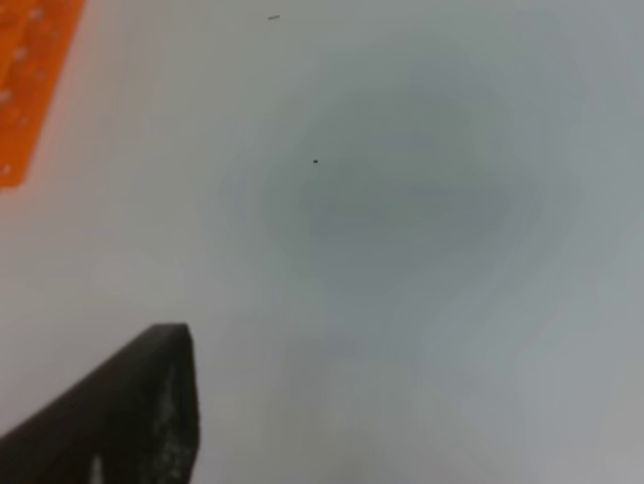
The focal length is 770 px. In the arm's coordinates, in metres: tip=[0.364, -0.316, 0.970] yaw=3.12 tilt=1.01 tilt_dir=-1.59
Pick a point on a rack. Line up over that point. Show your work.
Rack: pixel (27, 60)
Where the gripper would land: below the image
Gap right in the image ≈ -0.229 m
Gap up in the image ≈ 0.285 m
Image right, in the arm's axes = (cos(yaw), sin(yaw)) = (cos(3.12), sin(3.12)) = (-1.000, 0.022)
Image up, in the arm's axes = (-sin(yaw), cos(yaw)) = (-0.022, -1.000)
Move = gap right × image right + gap up × image up = -0.229 × (-1.000, 0.022) + 0.285 × (-0.022, -1.000) = (0.223, -0.290) m
New position = tip + move = (0.364, -0.316) + (0.223, -0.290) = (0.587, -0.606) m
Distance to move = √(0.223² + (-0.290)²) = 0.366 m
Already lined up (within 0.02 m)? 0.366 ≥ 0.02, so no
